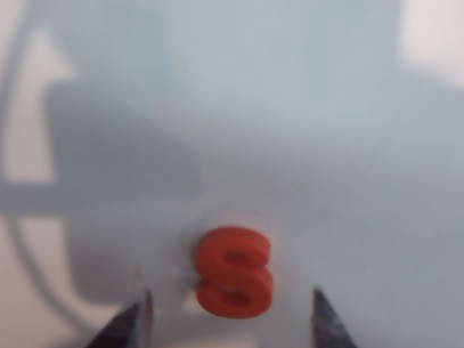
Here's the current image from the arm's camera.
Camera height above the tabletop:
10.4 cm
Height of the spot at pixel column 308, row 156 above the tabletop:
0.0 cm
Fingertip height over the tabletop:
2.9 cm
